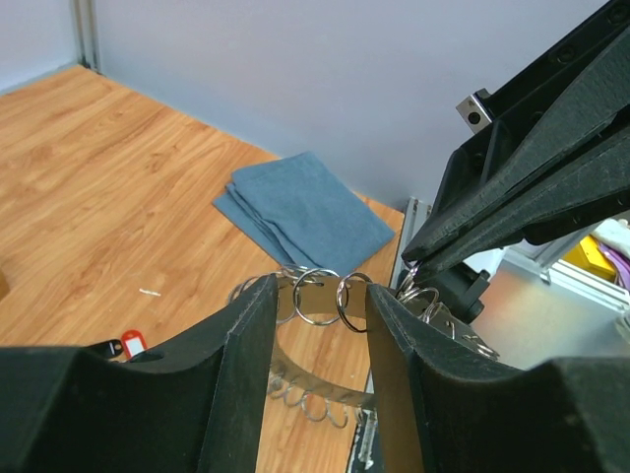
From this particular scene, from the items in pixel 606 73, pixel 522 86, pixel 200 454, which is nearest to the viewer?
pixel 200 454

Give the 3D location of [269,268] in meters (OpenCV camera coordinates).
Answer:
(-0.075, 0.041, 0.560)

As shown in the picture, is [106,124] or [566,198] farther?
[106,124]

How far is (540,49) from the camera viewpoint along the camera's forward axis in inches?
22.41

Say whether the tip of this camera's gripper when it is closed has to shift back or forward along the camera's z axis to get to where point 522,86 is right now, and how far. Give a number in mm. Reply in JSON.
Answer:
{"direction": "forward", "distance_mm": 20}

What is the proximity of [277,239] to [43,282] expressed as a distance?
29.8cm

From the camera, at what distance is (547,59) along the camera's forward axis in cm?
15.5

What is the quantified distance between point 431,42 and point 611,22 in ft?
1.74

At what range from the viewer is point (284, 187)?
658 millimetres

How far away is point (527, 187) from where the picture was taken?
129mm

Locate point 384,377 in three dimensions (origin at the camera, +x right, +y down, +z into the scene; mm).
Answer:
(17, 37, 102)

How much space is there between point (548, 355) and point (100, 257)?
685 millimetres

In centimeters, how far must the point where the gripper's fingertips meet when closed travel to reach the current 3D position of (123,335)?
36.8

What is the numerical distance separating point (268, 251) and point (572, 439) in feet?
1.82

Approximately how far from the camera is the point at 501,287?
2.294 feet

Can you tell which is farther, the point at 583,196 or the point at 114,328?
the point at 114,328

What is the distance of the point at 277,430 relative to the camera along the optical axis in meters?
0.42

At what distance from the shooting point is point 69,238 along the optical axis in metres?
0.49

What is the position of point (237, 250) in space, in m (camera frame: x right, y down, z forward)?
(-0.122, 0.016, 0.564)

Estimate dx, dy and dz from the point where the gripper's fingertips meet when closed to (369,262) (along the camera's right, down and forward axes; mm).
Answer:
(80, 18, 480)

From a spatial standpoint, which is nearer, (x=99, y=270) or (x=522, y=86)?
(x=522, y=86)

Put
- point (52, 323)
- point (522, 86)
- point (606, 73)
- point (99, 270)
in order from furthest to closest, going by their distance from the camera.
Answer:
point (99, 270)
point (52, 323)
point (522, 86)
point (606, 73)

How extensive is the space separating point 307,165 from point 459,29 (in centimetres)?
32.7

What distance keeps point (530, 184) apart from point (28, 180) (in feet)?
2.06

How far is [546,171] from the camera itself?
0.13 m

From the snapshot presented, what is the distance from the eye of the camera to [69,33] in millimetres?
735

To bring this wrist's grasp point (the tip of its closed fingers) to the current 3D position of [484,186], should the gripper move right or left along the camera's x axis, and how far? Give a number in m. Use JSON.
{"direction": "right", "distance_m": 0.056}
